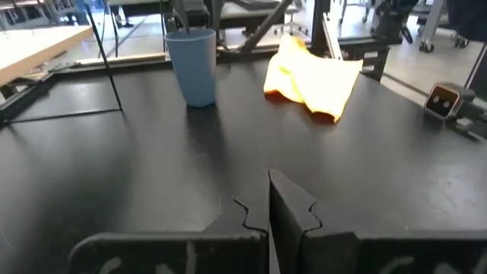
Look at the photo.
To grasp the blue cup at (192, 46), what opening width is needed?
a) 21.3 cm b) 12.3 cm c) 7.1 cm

c

